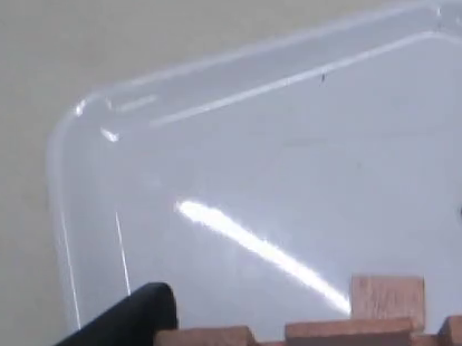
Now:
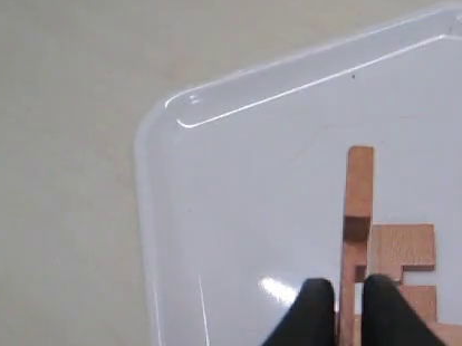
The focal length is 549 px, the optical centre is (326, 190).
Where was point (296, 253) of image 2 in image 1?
[259, 310]
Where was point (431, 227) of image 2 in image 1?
[420, 282]
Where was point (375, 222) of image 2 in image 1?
[353, 271]
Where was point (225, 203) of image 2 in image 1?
[171, 240]
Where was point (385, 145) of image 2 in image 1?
[361, 171]
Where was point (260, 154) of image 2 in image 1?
[212, 176]
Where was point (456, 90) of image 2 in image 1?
[445, 104]
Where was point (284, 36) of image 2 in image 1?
[236, 16]
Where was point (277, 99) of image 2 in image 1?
[231, 103]
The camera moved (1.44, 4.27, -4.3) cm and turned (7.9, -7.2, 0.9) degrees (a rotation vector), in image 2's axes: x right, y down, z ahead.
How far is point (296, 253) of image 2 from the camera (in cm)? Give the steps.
Match in image 1: (259, 310)
Lens distortion: small
Corrected for the turn = (259, 310) rotated by (-7.9, 7.2, -0.9) degrees = (330, 392)
Shift in y = 392 − 253 = 139 px
Pixels from centre = 392 − 190 = 202 px
Depth = (focal length × move down − pixels from centre × move ahead) / shift = (549 × 4.27 − 202 × (-4.3)) / 139 = (2344.23 − (-868.6)) / 139 = 3212.83 / 139 = 23.1 cm
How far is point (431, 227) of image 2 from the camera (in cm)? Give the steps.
Match in image 1: (420, 282)
Lens distortion: small
Corrected for the turn = (420, 282) rotated by (-7.9, 7.2, -0.9) degrees = (500, 364)
Shift in y = 364 − 227 = 137 px
Pixels from centre = 364 − 190 = 174 px
Depth = (focal length × move down − pixels from centre × move ahead) / shift = (549 × 4.27 − 174 × (-4.3)) / 137 = (2344.23 − (-748.2)) / 137 = 3092.43 / 137 = 22.6 cm
